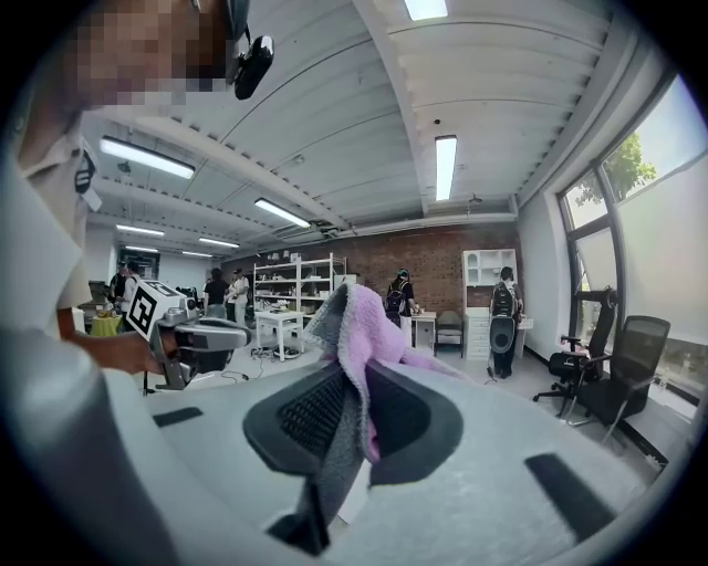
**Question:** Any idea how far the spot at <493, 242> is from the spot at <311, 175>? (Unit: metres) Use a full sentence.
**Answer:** The Euclidean distance from the spot at <493, 242> to the spot at <311, 175> measures 3.6 m.

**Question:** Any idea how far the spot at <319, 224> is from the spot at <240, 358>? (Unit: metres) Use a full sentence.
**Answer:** The Euclidean distance from the spot at <319, 224> to the spot at <240, 358> measures 3.4 m.

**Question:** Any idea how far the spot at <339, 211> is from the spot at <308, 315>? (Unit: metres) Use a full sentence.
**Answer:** The Euclidean distance from the spot at <339, 211> to the spot at <308, 315> measures 2.5 m.

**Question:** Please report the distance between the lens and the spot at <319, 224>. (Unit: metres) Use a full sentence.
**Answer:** The spot at <319, 224> lies at roughly 4.1 m from the camera.

